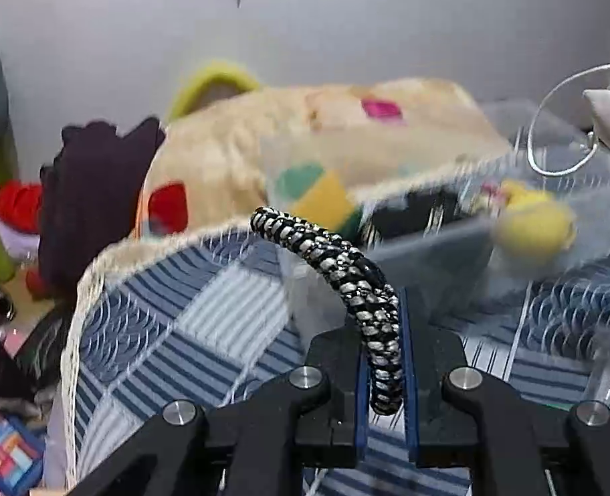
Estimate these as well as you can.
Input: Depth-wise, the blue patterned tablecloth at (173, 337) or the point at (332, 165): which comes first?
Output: the blue patterned tablecloth at (173, 337)
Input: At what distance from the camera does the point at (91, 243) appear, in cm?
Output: around 62.4 cm
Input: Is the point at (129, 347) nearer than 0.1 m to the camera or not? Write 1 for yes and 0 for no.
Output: 0
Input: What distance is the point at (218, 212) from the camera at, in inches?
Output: around 24.5 in
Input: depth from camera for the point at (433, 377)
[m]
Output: around 0.080 m
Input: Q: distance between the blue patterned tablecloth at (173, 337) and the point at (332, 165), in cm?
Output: around 19.1 cm
